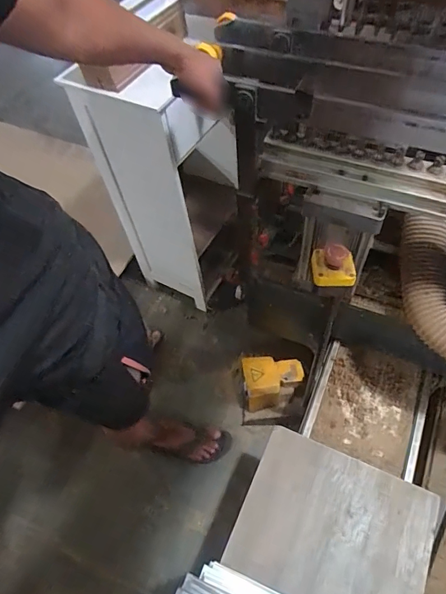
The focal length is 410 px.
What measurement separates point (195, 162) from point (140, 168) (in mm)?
499

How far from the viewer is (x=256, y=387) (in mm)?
1326

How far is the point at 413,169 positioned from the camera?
69.8 cm

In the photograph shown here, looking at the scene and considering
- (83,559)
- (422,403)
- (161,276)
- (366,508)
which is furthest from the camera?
(161,276)

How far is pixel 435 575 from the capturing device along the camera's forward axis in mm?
1003

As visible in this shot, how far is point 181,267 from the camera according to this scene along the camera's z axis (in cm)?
151.8

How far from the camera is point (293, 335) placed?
4.244 feet

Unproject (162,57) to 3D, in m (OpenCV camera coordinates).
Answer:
(-0.086, -0.342, 0.583)

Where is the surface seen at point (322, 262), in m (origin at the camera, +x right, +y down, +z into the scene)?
(0.170, -0.059, 0.698)

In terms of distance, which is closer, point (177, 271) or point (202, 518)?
point (202, 518)

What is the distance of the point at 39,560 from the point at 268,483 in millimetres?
734

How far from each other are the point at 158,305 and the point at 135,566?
88.1 cm

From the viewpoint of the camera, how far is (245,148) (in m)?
0.81

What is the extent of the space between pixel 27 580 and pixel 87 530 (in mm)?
180

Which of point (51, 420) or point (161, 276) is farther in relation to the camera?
point (161, 276)

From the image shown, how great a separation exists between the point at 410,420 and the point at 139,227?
39.84 inches

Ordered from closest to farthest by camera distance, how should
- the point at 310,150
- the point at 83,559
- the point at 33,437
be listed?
the point at 310,150 → the point at 83,559 → the point at 33,437

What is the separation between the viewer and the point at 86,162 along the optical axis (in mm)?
2200

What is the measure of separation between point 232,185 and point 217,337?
60.1cm

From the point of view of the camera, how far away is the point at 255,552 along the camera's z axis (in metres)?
0.90

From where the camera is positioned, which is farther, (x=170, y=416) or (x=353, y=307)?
(x=170, y=416)

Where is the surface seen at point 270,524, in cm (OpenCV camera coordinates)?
(10.8, 51.1, 93.2)

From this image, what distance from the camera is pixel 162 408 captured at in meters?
1.47
